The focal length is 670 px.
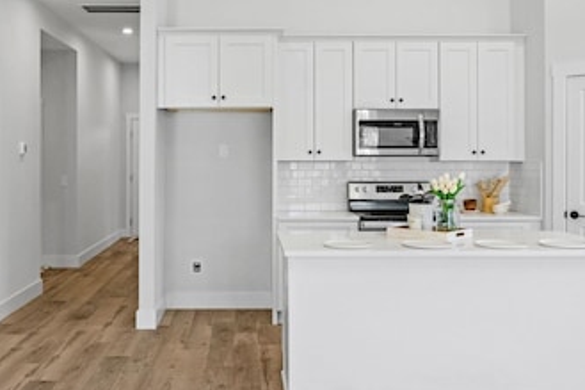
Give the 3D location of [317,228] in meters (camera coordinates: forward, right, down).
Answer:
(5.52, 0.19, 0.27)

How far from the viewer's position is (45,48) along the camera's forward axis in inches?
294

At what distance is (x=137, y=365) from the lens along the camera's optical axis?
4414 millimetres

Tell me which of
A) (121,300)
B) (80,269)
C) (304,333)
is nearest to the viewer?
(304,333)

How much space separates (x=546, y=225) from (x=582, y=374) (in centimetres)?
186

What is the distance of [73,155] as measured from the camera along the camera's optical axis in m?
7.84

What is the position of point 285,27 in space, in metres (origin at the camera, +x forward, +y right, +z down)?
(5.91, -0.07, -1.49)

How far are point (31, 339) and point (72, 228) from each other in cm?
317

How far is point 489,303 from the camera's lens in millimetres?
3836

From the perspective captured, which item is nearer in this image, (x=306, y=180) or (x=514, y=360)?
(x=514, y=360)

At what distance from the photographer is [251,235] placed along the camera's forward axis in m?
6.09

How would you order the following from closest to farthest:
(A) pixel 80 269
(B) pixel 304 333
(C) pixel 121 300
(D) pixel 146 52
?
(B) pixel 304 333
(D) pixel 146 52
(C) pixel 121 300
(A) pixel 80 269

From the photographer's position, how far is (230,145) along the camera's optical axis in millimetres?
6012

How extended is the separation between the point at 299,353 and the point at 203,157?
8.74 feet

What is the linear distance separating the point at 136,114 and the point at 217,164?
538cm

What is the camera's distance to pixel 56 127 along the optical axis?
25.6ft

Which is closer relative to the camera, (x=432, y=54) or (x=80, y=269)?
(x=432, y=54)

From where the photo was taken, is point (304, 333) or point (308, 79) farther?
point (308, 79)

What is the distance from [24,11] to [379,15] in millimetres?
3190

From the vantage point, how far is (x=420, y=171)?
6.03 m

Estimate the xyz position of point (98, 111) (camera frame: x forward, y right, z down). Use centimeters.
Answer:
(896, -266, -115)

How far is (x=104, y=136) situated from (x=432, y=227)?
6367 mm

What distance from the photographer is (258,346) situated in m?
4.95
